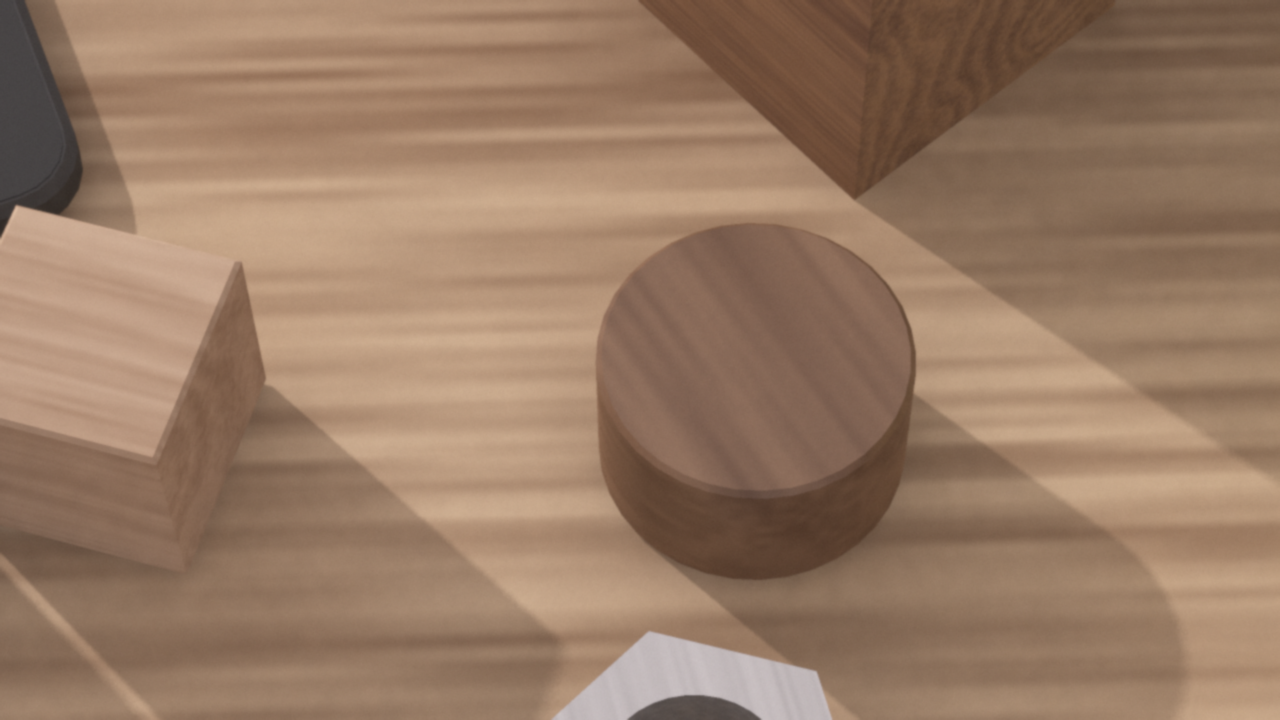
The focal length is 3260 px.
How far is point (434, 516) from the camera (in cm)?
45.2
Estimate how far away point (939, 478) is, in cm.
45.4
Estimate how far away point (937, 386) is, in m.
0.46
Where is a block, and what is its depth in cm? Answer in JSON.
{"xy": [119, 386], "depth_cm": 42.5}
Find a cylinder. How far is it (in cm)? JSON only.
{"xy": [754, 400], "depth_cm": 43.2}
